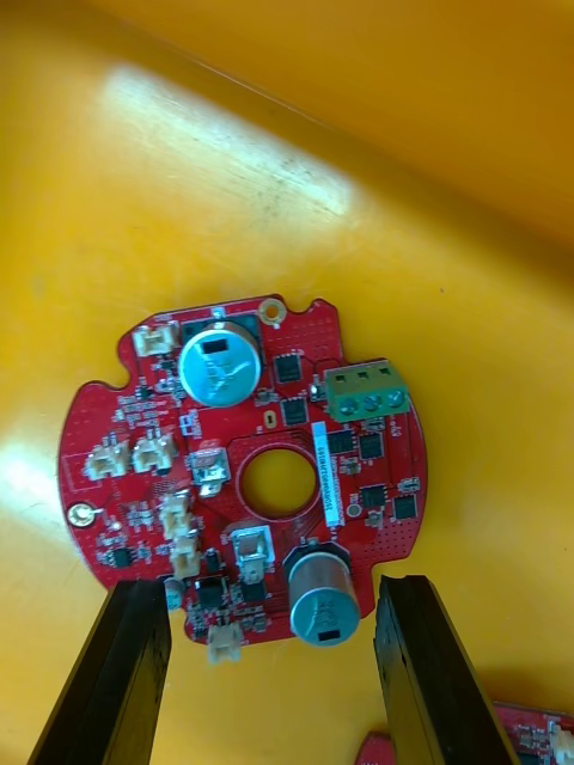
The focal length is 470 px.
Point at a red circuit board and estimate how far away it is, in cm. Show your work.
Location: (130, 510)
Edge pixels: (63, 501), (424, 442)
Apparent span = √((424 - 63)² + (501 - 442)²) = 366 px
Real span ≈ 9.2 cm
Depth = focal length × real span / apparent span = 470 × 9.2 / 366 = 11.8 cm
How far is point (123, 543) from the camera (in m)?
0.122
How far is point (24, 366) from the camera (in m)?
0.127
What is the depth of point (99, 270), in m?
0.118
